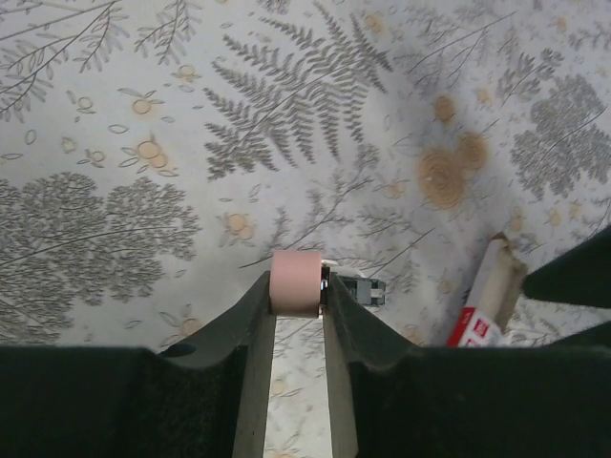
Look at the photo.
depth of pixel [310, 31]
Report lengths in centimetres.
I'd say 24.4 centimetres.
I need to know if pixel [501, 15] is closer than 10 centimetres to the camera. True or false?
False.
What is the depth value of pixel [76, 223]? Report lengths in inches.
7.0 inches, roughly.
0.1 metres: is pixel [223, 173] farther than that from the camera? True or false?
True.
